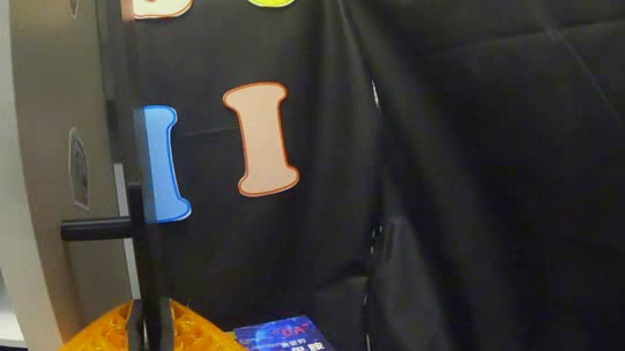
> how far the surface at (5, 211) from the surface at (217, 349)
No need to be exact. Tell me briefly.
Close to 3 inches.
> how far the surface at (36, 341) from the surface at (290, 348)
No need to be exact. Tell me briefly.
Close to 6 inches.
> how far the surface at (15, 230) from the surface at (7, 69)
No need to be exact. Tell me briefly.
Close to 2 inches.
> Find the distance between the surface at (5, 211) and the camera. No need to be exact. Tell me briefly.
Somewhere near 3 inches.
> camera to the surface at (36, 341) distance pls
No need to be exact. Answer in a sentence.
It's about 4 inches away.
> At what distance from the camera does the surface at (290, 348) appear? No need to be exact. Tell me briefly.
Looks like 8 inches.
